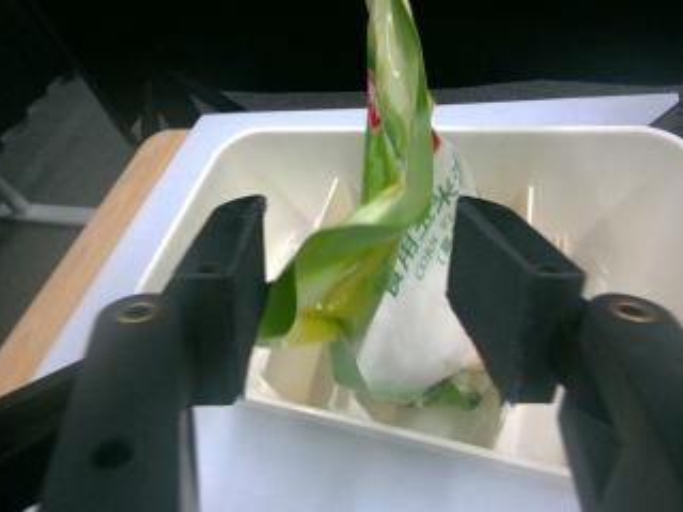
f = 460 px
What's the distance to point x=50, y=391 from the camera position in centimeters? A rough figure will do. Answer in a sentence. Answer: I'd say 7 cm.
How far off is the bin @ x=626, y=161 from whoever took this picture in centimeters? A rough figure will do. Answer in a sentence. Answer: That's 22 cm.
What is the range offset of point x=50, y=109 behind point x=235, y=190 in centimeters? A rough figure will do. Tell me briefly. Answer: By about 182 cm.
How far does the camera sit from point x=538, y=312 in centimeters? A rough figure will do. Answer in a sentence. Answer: I'd say 8 cm.
